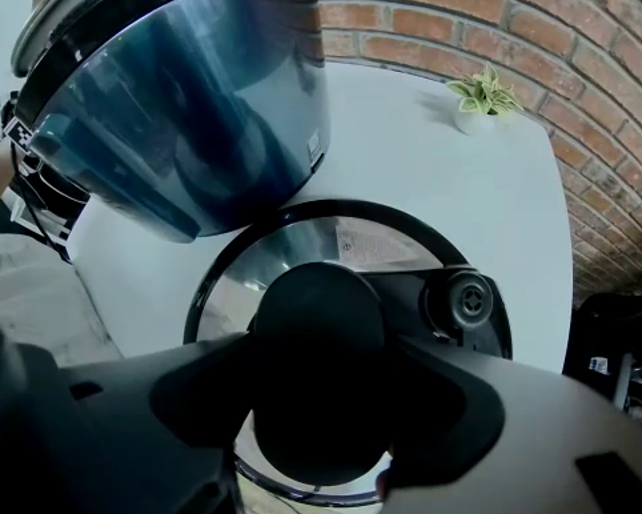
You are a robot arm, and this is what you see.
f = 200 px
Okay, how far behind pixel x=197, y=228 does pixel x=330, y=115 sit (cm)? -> 7.5 centimeters
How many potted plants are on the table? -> Just one
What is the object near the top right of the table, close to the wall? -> It is a small potted plant with green leaves.
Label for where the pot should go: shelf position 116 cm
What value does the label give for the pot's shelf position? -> The label gives a shelf position of 116 cm.
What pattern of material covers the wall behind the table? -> Brick
